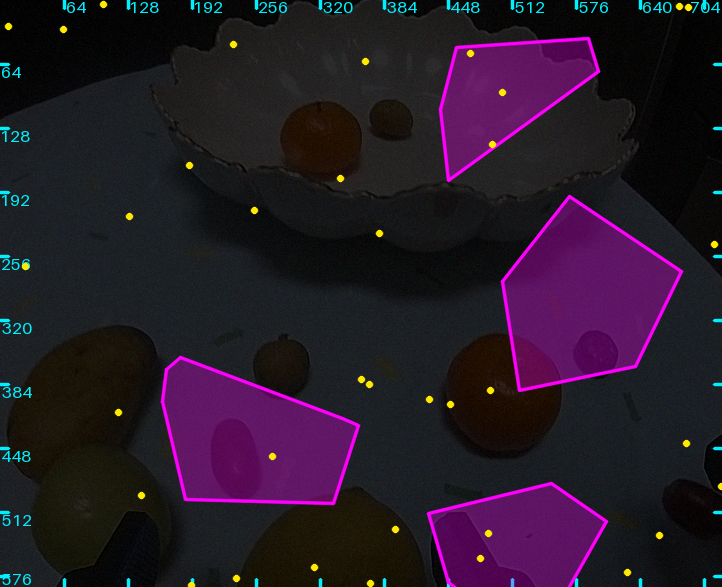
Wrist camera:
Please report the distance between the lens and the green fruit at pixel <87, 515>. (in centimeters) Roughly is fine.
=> 13
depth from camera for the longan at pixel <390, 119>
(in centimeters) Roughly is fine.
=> 32
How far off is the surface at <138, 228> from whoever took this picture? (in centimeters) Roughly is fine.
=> 28
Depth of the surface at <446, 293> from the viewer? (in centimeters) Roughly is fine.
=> 25
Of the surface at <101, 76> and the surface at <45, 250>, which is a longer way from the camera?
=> surface at <101, 76>
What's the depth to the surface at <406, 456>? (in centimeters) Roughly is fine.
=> 19
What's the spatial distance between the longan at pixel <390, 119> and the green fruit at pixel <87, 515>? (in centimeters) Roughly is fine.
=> 28
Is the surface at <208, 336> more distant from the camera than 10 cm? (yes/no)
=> yes
